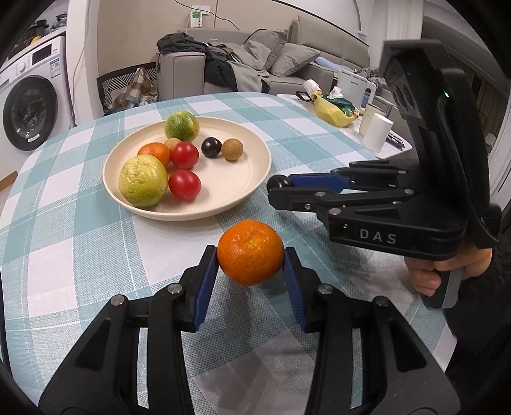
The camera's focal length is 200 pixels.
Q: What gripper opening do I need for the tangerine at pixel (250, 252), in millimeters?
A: 40 millimeters
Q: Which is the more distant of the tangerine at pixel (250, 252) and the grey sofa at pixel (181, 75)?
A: The grey sofa
